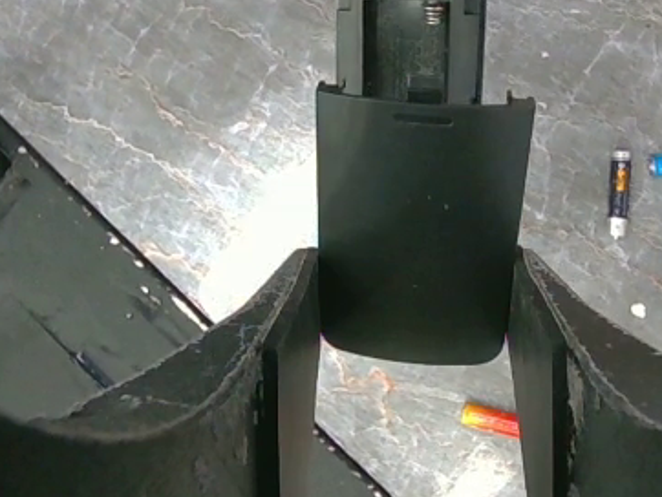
lens-to-surface at (233, 68) distance: 39 cm.
the surface at (185, 105) or the surface at (337, 238) farther away: The surface at (185, 105).
depth of the surface at (110, 101): 40 cm.
proximity winner the surface at (476, 79) vs the surface at (339, 379): The surface at (476, 79).
camera-to-surface at (461, 370) distance: 36 cm.
